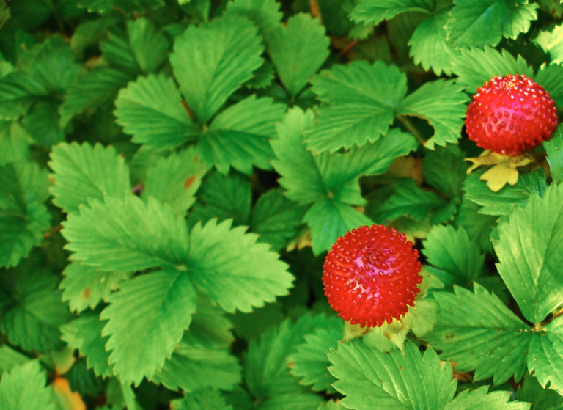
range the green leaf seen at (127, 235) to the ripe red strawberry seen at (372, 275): 0.044 metres
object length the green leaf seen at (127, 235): 0.020 metres
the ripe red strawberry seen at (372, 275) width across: 0.012 metres
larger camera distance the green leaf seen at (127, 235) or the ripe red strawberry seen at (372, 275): the green leaf
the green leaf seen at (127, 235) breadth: 0.012 metres
